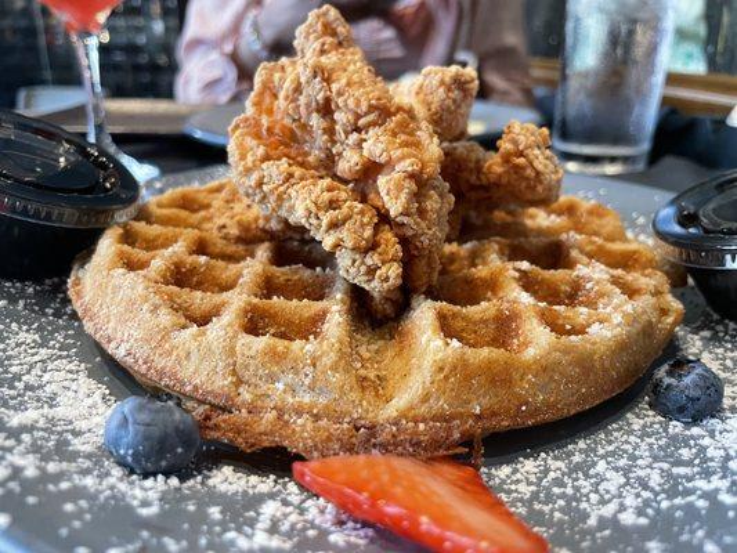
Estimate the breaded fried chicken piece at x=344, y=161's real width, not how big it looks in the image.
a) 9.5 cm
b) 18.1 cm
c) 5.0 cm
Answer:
c)
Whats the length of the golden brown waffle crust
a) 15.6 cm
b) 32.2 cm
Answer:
a)
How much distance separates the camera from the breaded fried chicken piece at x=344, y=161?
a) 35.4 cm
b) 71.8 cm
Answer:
a)
